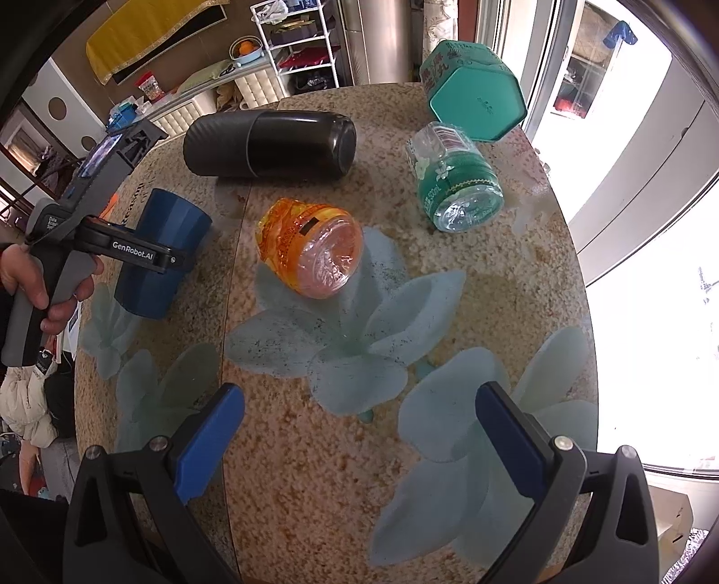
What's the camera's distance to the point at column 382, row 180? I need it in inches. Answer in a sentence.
The z-distance from the camera to the point at column 382, row 180 is 10 in.
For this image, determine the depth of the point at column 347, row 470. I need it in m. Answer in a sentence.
The point at column 347, row 470 sits 0.18 m from the camera.
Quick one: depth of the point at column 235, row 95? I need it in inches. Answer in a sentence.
From where the picture was taken, the point at column 235, row 95 is about 53 in away.
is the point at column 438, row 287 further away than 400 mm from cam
no
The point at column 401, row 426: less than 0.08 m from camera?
no
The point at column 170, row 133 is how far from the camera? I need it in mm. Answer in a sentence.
From where the picture was taken, the point at column 170, row 133 is about 1366 mm away.
